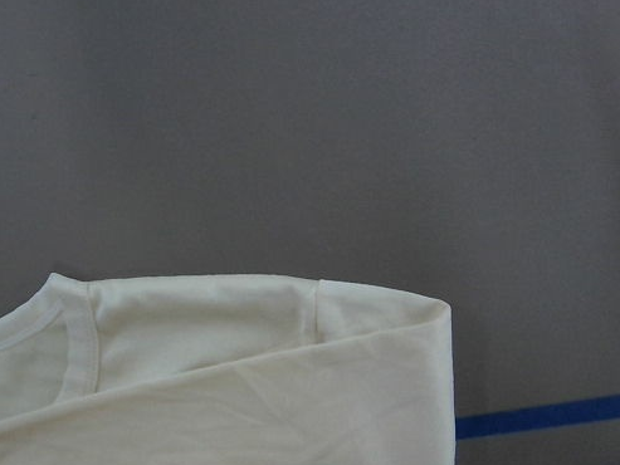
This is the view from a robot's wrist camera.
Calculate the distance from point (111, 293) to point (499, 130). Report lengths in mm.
~194 mm

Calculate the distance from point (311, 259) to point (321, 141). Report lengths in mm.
~54 mm

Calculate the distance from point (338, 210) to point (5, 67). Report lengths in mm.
~186 mm

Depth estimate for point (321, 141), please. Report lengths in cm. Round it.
~26 cm

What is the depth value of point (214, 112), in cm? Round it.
~27 cm

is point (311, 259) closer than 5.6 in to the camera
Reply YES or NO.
NO

